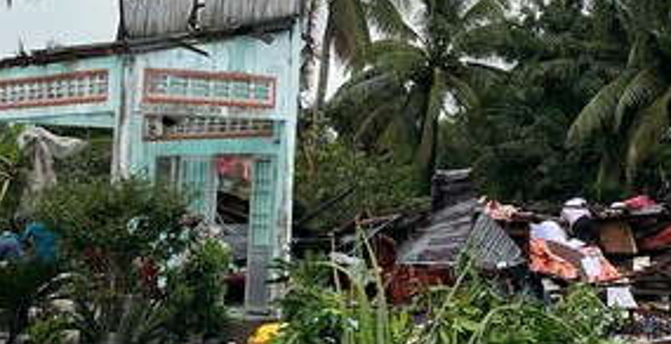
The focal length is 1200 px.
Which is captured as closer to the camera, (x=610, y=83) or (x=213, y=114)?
(x=213, y=114)

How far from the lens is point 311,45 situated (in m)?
29.2

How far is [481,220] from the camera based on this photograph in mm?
16498

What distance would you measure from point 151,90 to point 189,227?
1.70m

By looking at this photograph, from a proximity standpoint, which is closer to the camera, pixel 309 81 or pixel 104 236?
pixel 104 236

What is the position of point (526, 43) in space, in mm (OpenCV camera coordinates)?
(4071, -2741, 25233)

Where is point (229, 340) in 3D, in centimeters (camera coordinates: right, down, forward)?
(-108, 175, 1282)

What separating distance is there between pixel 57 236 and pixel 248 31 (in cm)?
373

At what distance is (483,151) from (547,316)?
21453 mm

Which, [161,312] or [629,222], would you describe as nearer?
[161,312]

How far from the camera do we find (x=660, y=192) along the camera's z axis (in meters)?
23.4

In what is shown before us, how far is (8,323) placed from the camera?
1042 cm

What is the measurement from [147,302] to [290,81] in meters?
3.60

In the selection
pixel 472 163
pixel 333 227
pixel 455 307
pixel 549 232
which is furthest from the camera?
pixel 472 163

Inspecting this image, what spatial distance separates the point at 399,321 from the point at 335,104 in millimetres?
24844

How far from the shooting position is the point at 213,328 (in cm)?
1244

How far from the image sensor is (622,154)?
2370 centimetres

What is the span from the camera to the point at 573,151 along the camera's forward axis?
24.4 m

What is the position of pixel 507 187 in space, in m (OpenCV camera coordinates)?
(3.70, 0.34, 25.57)

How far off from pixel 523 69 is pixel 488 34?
143cm

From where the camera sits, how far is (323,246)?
60.7 feet

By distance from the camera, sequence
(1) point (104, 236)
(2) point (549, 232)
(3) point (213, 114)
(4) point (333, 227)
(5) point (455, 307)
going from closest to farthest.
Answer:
(5) point (455, 307), (1) point (104, 236), (3) point (213, 114), (2) point (549, 232), (4) point (333, 227)

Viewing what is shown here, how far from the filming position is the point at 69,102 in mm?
14178
